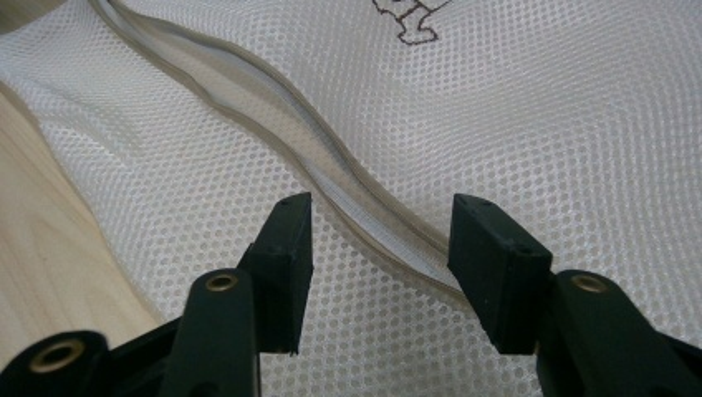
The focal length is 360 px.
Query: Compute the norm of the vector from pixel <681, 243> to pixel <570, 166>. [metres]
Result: Best guess: 0.044 m.
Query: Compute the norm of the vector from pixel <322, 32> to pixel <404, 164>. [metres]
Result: Best guess: 0.076 m.
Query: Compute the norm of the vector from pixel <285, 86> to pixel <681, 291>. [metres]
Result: Best guess: 0.166 m.
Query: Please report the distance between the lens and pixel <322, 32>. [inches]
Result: Maybe 6.7 in.
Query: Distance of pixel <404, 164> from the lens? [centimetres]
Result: I'd say 15.5 cm.
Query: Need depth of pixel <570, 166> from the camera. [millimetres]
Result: Looks like 141 mm.
